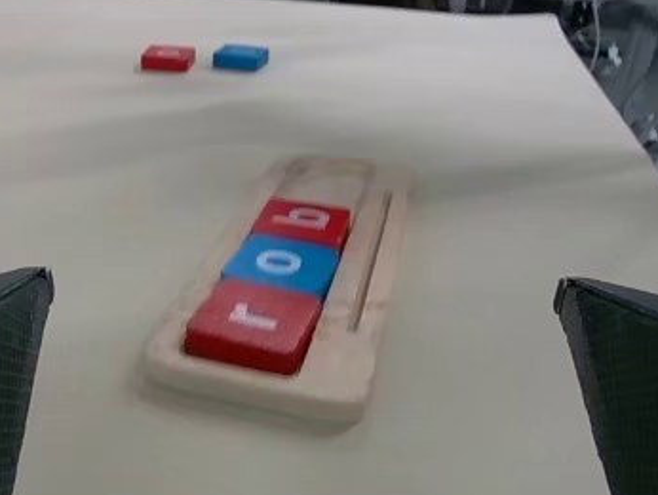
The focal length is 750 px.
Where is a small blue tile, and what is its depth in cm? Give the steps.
Location: (299, 267)
Endpoints: (236, 254), (333, 274)
Size in pixels = √((333 − 236)² + (274 − 254)²) = 99 px
Real size ≈ 3.1 cm
Distance from the camera = focal length × real size ÷ size in pixels = 750 × 3.1 ÷ 99 = 23.5 cm
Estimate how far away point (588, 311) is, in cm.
9.7
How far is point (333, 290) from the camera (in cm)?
22.6
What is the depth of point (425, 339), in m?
0.231
